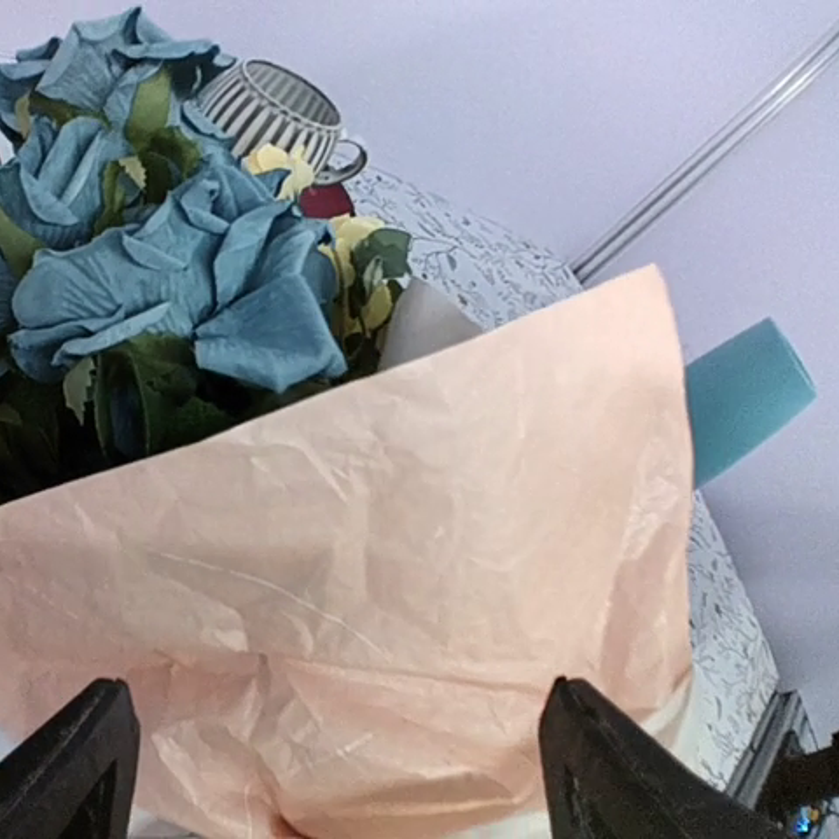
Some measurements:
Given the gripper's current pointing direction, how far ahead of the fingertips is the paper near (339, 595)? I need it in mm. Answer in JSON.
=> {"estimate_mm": 57}
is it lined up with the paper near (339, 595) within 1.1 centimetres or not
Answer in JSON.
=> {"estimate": false}
